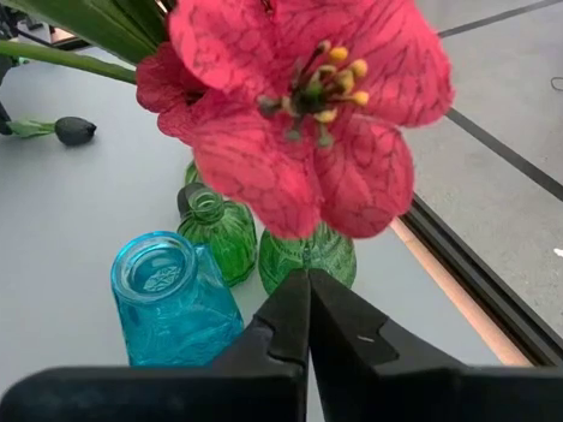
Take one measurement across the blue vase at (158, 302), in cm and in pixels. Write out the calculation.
Real size ≈ 6.1 cm
Edge pixels: (119, 312), (225, 287)
Size in the image = sqrt((225 - 119)^2 + (312 - 287)^2) = 109 px
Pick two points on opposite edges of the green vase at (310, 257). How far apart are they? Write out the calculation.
Real size ≈ 6.7 cm
Edge pixels: (260, 261), (355, 254)
Size in the image = sqrt((355 - 260)^2 + (261 - 254)^2) = 95 px
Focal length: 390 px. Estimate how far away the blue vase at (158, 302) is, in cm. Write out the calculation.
Distance = focal length * real size / size in the image = 390 * 6.1 / 109 = 21.8 cm
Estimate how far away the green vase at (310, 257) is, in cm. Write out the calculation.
Distance = focal length * real size / size in the image = 390 * 6.7 / 95 = 27.5 cm
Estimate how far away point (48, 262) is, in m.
0.374
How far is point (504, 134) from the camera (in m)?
1.882
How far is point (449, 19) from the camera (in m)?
2.682
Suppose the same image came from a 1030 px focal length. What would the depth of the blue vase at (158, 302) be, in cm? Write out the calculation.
Distance = focal length * real size / size in the image = 1030 * 6.1 / 109 = 57.6 cm
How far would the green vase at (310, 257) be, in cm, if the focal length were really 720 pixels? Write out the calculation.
Distance = focal length * real size / size in the image = 720 * 6.7 / 95 = 50.8 cm
